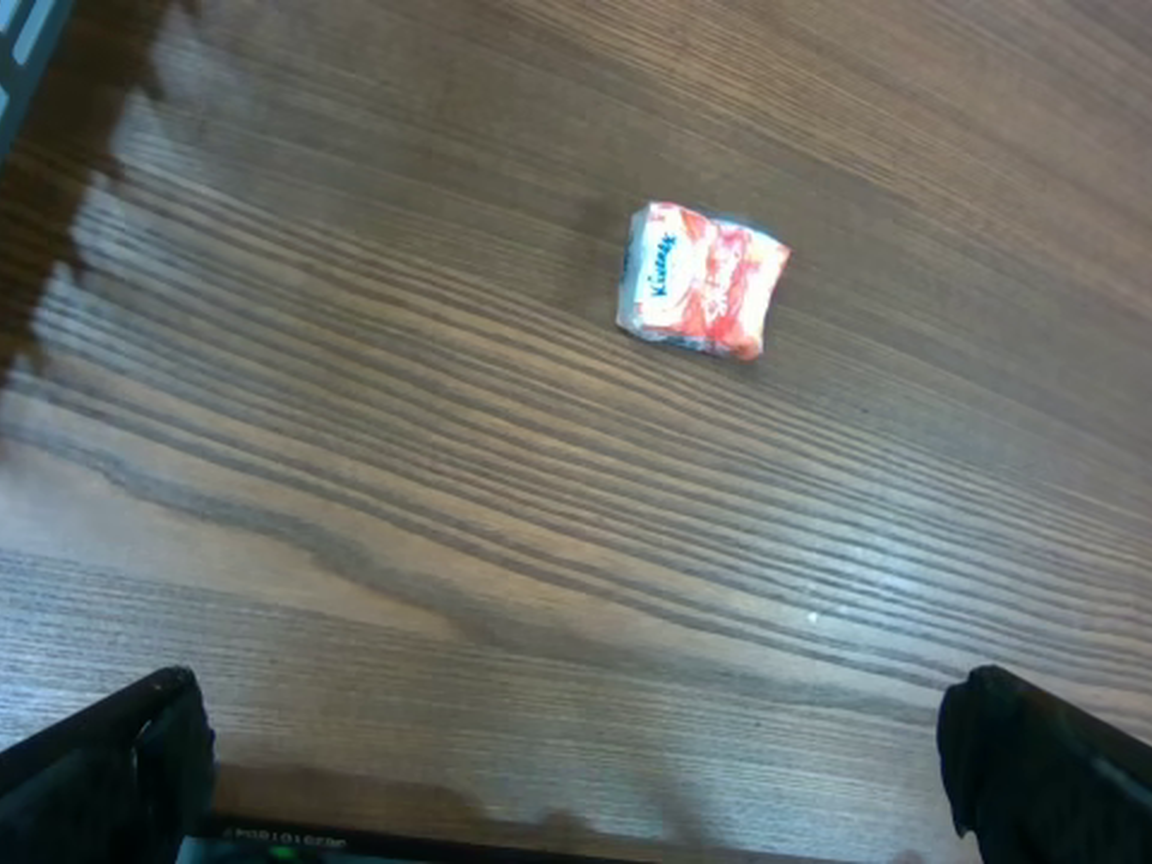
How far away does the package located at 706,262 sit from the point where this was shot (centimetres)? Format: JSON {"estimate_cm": 33.5}
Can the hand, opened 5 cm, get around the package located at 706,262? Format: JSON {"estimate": false}
